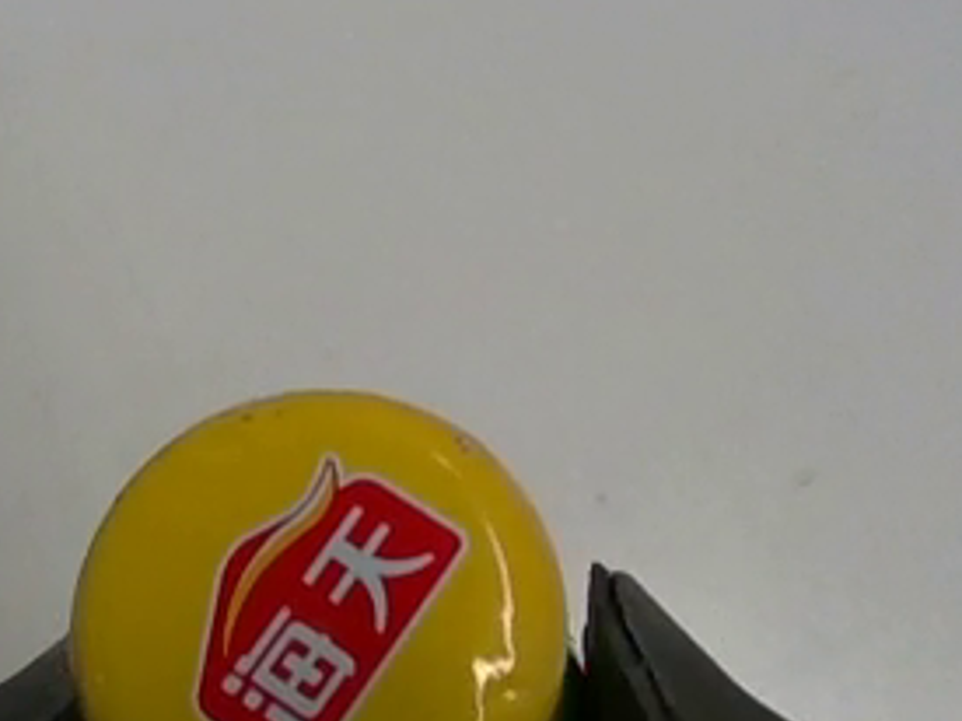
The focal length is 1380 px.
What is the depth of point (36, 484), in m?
0.345
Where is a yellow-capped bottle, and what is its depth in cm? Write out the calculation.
Position in the image: (323, 603)
Endpoints: (85, 714), (569, 664)
Size in pixels = √((569 − 85)² + (714 − 664)²) = 487 px
Physical size ≈ 3.3 cm
Distance = focal length × physical size ÷ size in pixels = 1380 × 3.3 ÷ 487 = 9.4 cm
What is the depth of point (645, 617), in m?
0.127
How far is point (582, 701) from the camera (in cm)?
13.6
